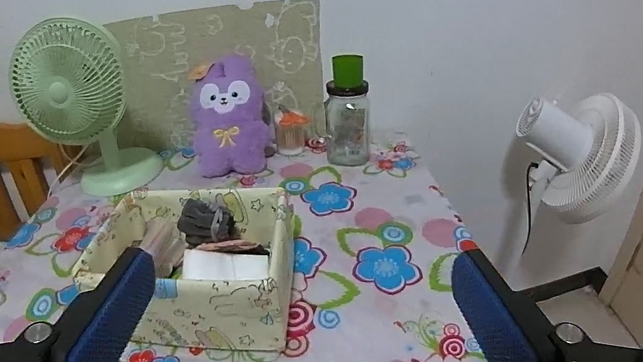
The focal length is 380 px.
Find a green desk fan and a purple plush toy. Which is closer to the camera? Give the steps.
Green desk fan: pixel (66, 69), depth ≈ 48.1 cm
Purple plush toy: pixel (231, 139), depth ≈ 63.8 cm
Comparison: 48.1 < 63.8
Answer: green desk fan
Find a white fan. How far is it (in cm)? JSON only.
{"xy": [591, 147], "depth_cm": 59.5}
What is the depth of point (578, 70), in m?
0.750
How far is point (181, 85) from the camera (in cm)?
73.5
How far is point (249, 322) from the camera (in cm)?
30.0
